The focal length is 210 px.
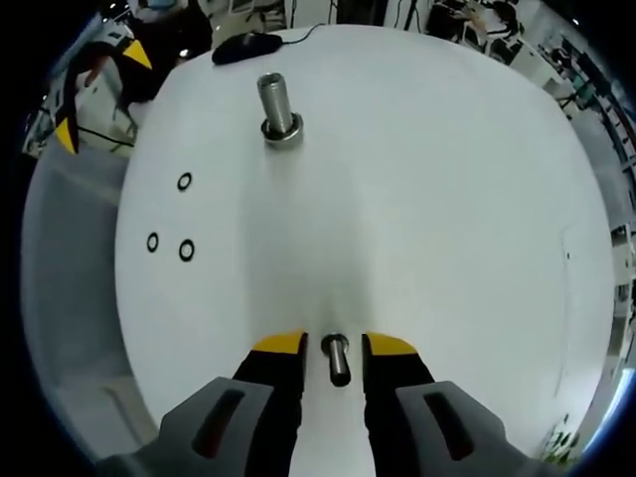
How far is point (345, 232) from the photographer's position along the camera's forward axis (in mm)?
153

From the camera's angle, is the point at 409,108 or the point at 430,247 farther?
the point at 409,108

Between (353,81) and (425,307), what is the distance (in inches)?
9.35

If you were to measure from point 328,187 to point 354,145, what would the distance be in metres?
0.047

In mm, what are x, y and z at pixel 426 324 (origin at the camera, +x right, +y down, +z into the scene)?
(77, 62, 140)

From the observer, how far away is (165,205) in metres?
0.159

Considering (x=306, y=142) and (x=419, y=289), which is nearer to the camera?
(x=419, y=289)

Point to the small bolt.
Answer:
(337,361)

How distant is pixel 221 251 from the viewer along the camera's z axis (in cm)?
15.0

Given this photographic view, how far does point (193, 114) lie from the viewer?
0.181 metres

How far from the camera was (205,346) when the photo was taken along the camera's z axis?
0.446ft

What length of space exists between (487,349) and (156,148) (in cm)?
41.3

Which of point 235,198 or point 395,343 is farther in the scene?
point 235,198

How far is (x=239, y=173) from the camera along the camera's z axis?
0.163m

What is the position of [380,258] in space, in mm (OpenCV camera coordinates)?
(39, 11, 149)

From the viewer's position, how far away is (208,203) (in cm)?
15.8

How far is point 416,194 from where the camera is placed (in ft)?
0.521

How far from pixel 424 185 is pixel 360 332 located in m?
0.129
